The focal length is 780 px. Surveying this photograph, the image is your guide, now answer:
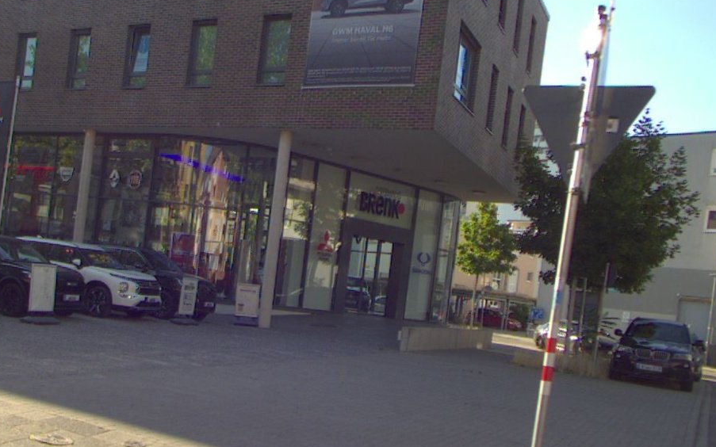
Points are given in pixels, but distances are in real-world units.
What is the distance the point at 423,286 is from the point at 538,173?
1059cm

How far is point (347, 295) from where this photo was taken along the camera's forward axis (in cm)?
3505

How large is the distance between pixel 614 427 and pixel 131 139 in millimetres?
18415

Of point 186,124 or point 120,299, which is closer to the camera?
point 120,299

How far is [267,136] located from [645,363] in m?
11.8

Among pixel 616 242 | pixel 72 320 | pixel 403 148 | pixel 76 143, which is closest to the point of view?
pixel 72 320

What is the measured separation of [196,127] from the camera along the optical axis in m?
23.7

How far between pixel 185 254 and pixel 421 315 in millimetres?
10602

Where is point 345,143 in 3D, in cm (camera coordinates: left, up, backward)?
(47, 227, -2369)

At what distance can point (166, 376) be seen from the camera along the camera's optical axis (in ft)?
33.9

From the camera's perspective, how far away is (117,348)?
1283 cm

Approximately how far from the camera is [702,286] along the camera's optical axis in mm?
45262

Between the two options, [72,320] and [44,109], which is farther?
[44,109]

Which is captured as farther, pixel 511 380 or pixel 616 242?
pixel 616 242

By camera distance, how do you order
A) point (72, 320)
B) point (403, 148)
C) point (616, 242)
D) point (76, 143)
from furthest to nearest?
1. point (76, 143)
2. point (403, 148)
3. point (616, 242)
4. point (72, 320)

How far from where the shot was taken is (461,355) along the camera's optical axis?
23470mm

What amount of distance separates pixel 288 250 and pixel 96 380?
18.1 m

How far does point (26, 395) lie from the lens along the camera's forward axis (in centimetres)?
742

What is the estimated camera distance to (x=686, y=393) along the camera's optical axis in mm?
20340

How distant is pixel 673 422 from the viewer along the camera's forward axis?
45.7 feet

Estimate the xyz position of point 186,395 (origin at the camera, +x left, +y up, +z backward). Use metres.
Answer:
(2.02, -1.96, -8.97)

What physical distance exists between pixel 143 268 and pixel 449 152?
9.41 m

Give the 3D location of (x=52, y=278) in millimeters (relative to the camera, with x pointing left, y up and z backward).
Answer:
(6188, -1040, -15107)
